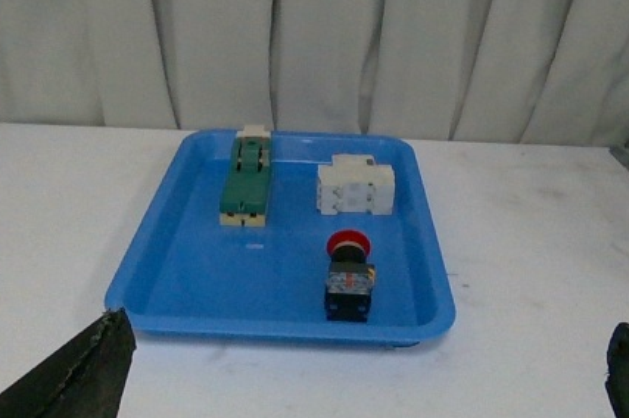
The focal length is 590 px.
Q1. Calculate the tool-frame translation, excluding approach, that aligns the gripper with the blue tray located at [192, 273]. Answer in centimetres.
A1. Left 10.9 cm / down 24.7 cm

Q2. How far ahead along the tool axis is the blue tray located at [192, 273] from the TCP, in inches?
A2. 13.1 in

